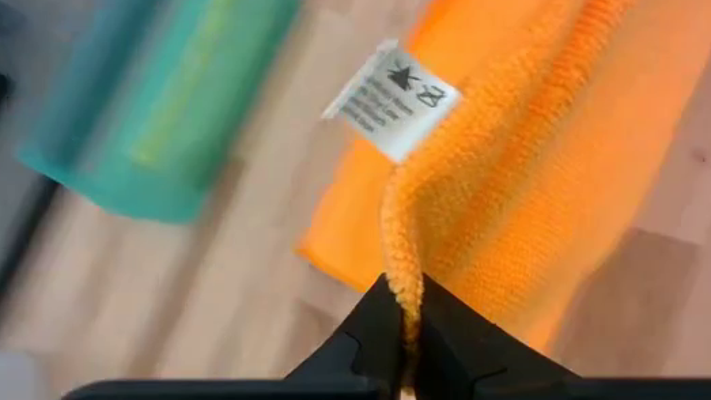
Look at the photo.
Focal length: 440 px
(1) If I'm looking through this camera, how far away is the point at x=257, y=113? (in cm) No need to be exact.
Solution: 39 cm or so.
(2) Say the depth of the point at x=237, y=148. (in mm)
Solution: Around 386 mm.
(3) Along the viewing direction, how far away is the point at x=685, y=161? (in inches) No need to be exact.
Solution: 10 in, roughly.
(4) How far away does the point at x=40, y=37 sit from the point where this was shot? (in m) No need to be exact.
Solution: Its depth is about 2.32 m.
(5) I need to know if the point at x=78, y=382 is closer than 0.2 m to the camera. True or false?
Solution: false
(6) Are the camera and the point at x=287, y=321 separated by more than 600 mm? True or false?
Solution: false
